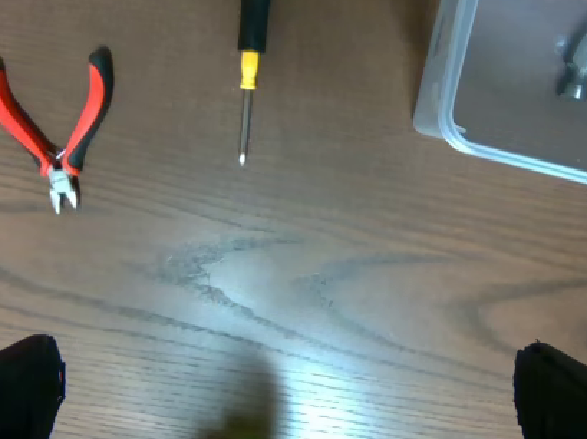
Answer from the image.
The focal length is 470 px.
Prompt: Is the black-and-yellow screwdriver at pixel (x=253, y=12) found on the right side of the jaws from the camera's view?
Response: No

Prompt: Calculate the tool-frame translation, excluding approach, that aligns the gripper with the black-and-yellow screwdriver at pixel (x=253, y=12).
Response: You'd move 2.4 centimeters to the left and 4.9 centimeters up.

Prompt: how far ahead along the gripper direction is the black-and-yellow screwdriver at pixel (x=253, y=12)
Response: About 25.3 centimeters, forward only.

